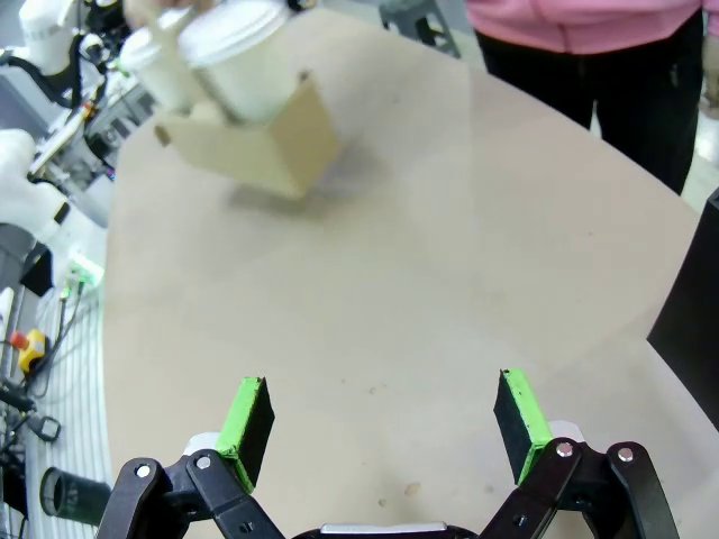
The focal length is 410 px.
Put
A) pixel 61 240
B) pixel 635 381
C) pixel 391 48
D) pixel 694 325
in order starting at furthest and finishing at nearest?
pixel 61 240
pixel 391 48
pixel 635 381
pixel 694 325

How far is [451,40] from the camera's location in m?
2.123

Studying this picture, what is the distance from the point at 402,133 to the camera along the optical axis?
0.445m

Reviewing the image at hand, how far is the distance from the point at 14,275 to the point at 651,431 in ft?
13.222

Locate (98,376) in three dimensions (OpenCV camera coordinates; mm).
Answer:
(-502, 190, 659)

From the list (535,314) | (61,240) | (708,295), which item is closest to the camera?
(708,295)

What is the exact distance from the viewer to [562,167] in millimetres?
336

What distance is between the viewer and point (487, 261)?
12.50 inches

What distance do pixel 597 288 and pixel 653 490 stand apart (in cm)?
23.4

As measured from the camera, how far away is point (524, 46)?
434 mm

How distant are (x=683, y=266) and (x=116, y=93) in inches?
94.26

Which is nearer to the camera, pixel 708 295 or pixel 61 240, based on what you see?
pixel 708 295

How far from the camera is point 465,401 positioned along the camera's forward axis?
0.266 m

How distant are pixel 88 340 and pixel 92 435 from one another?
22.5 centimetres

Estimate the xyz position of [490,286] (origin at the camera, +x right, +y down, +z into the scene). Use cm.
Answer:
(10.1, 0.7, 30.5)

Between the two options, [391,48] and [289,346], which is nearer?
[289,346]

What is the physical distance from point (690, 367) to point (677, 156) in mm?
399

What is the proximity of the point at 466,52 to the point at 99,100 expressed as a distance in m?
2.237

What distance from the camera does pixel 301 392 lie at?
318 mm

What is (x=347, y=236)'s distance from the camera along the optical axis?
38.9 centimetres

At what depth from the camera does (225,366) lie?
362 mm

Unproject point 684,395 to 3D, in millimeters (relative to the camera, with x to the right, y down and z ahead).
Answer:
(216, 79, 202)

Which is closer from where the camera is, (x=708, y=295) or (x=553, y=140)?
(x=708, y=295)
